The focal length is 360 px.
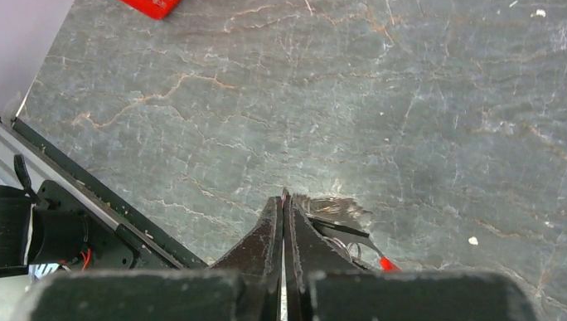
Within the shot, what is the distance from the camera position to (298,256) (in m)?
0.087

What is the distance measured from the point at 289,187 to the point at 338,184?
5.0cm

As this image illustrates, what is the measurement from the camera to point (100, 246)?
0.425 metres

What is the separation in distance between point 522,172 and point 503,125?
4.1 centimetres

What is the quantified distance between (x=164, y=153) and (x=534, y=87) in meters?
0.381

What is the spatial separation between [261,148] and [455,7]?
0.230 metres

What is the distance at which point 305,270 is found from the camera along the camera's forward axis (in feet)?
0.254

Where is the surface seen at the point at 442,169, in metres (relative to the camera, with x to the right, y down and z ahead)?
(0.138, 0.008, 0.307)

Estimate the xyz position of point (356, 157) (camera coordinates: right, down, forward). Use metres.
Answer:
(0.070, -0.003, 0.339)

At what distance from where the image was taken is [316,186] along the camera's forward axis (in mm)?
349

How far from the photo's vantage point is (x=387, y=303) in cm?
3.2

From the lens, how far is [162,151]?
1.417ft

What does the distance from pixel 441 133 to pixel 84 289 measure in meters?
0.323

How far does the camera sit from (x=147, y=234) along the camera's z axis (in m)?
0.420

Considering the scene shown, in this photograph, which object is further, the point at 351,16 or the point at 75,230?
the point at 75,230

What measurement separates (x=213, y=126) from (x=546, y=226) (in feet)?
1.077

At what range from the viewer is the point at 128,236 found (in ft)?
1.392

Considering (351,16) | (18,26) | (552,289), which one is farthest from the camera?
(18,26)

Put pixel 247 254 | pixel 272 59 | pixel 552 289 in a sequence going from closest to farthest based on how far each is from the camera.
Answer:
1. pixel 247 254
2. pixel 552 289
3. pixel 272 59

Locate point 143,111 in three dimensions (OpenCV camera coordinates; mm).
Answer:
(-177, -62, 456)

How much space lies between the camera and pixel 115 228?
0.435 metres

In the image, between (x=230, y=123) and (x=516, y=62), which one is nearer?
(x=516, y=62)

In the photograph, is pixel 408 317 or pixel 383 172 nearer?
pixel 408 317
